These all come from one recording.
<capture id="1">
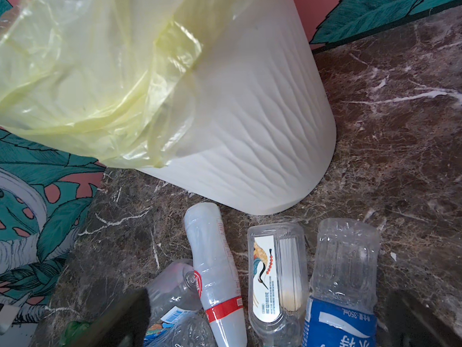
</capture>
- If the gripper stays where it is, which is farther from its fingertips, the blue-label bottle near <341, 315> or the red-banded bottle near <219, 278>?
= red-banded bottle
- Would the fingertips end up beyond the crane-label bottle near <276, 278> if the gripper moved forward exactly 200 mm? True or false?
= True
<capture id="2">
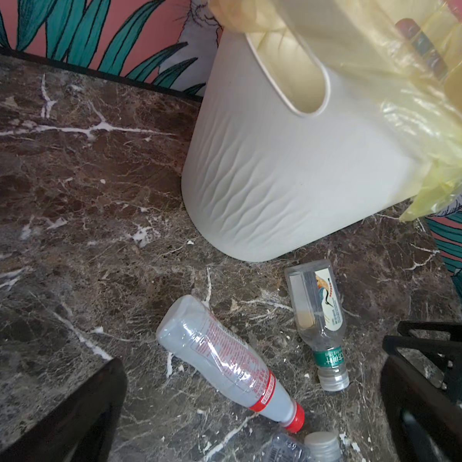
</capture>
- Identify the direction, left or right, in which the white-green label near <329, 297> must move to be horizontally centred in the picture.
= left
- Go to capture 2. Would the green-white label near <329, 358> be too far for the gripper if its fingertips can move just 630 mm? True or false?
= False
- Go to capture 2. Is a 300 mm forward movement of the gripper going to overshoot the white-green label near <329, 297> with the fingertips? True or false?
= True
